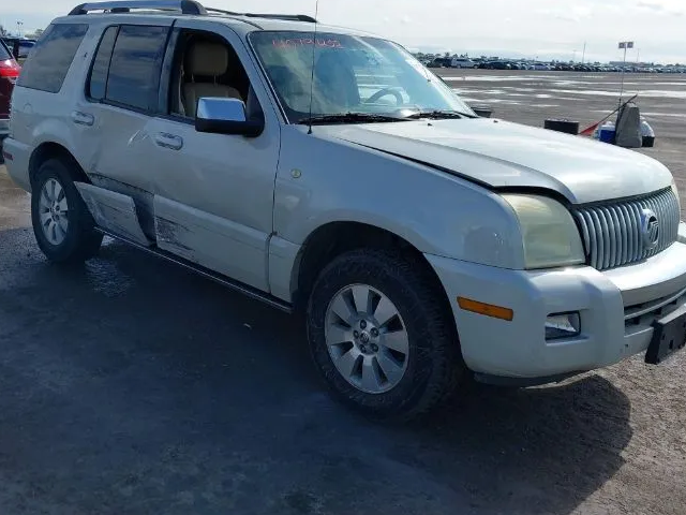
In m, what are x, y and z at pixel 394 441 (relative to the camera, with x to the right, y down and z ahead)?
(0.24, 0.86, 3.58)

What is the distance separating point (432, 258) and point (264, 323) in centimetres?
192

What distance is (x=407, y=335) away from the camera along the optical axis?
3.51 metres

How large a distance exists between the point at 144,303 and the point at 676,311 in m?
3.33

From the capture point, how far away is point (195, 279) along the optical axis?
578 cm

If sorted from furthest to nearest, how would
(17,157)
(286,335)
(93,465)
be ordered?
(17,157) > (286,335) > (93,465)

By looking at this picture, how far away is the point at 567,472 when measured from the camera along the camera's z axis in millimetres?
3407

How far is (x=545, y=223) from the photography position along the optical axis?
328 centimetres

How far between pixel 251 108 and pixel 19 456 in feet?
6.96

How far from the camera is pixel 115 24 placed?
5.36m

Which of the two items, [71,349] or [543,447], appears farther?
[71,349]

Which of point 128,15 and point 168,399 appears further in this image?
point 128,15

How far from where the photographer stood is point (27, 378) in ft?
13.1

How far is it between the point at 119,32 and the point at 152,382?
2.68 meters

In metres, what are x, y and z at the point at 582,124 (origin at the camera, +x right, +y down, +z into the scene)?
(5.93, -3.29, 18.93)

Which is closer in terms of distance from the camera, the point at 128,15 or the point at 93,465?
the point at 93,465

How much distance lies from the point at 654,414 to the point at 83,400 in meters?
2.91

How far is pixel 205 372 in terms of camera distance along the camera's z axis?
418 cm

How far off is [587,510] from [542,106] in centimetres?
2472

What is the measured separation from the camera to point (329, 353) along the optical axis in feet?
12.7

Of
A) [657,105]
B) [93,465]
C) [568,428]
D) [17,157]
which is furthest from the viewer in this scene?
[657,105]

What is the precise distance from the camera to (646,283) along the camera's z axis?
3.49 metres

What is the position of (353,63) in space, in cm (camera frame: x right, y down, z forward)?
(6, -121, 470)
